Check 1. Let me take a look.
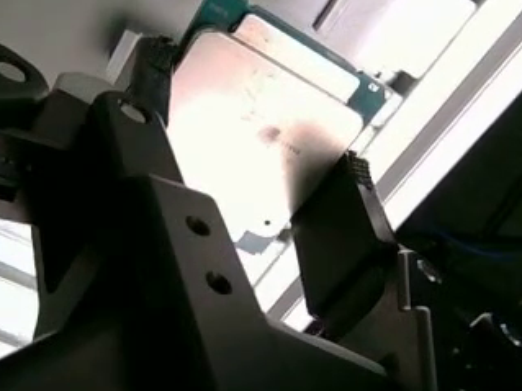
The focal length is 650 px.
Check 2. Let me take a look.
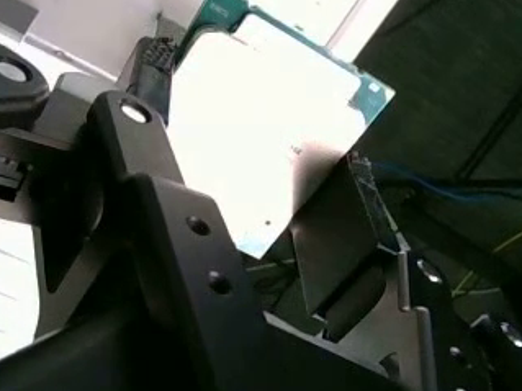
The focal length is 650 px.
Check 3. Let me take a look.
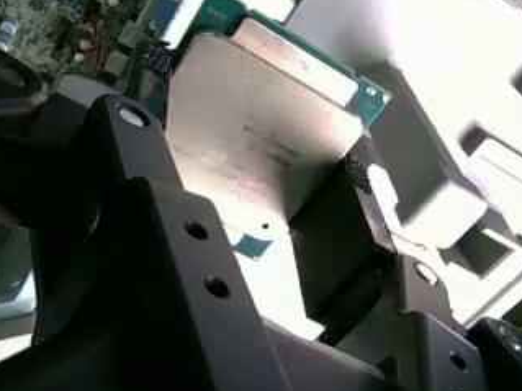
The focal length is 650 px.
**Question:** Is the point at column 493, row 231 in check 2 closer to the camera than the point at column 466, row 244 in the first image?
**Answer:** no

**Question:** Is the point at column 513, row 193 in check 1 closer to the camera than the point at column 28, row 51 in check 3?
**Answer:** no

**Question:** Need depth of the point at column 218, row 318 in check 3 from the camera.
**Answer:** about 7.7 cm

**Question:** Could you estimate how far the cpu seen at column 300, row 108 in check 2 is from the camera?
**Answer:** about 14.9 cm

